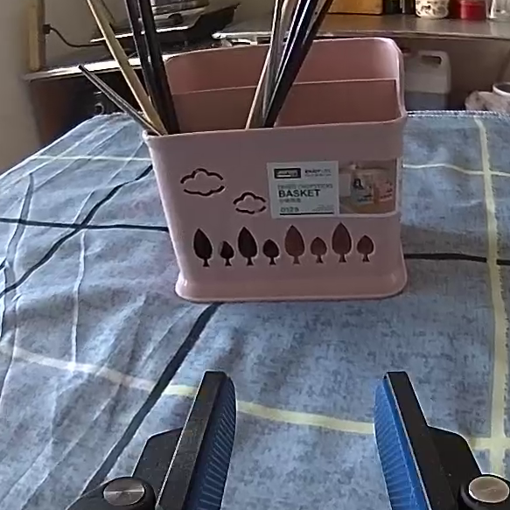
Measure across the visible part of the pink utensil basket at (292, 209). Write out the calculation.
Actual size ≈ 13.7 cm
Edges: (156, 175), (401, 167)
Size in pixels = √((401 - 156)² + (175 - 167)²) = 245 px
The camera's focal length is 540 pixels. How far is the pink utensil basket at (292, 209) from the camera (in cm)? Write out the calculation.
Depth = focal length × actual size / size in pixels = 540 × 13.7 / 245 = 30.2 cm
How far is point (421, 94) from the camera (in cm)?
150.2
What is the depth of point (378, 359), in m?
0.275
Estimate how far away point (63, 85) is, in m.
1.511
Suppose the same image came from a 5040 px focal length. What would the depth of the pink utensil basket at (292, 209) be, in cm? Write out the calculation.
Depth = focal length × actual size / size in pixels = 5040 × 13.7 / 245 = 281.8 cm
